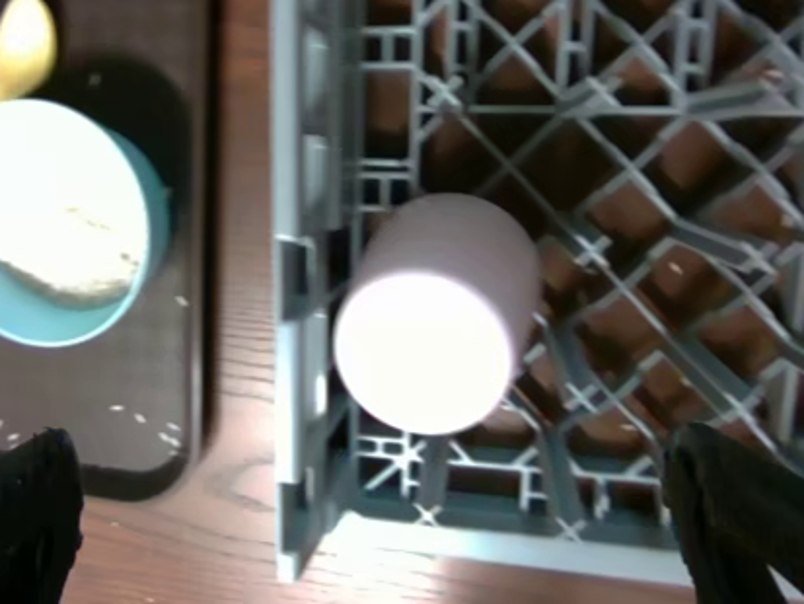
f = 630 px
Distance from the claw tips to the light blue cup located at (20, 129) is estimated at 28.4 cm.
Distance from the claw tips to the pale yellow spoon is estimated at 32.3 cm.
